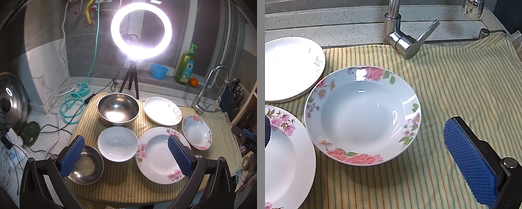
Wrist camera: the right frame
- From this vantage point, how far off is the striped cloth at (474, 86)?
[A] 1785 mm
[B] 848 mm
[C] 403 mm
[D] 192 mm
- C
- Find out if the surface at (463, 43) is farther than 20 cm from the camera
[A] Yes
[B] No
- A
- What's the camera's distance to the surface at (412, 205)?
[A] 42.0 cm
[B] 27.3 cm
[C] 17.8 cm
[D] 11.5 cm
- B
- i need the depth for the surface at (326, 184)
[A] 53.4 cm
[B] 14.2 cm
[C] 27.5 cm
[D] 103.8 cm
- C
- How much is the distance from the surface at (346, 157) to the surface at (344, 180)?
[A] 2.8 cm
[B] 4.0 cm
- B
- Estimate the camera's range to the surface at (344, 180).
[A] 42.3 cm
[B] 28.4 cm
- B
